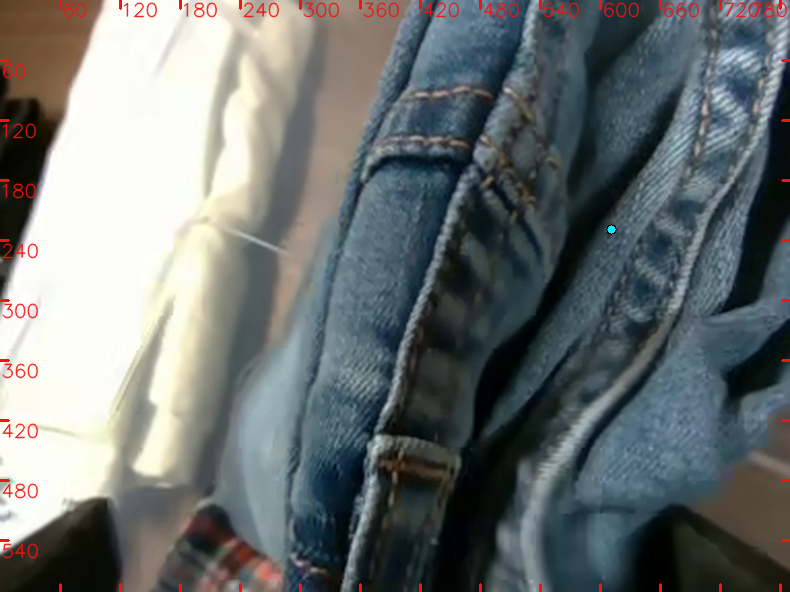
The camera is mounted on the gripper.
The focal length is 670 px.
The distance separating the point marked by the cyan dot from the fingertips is 2.0 inches.
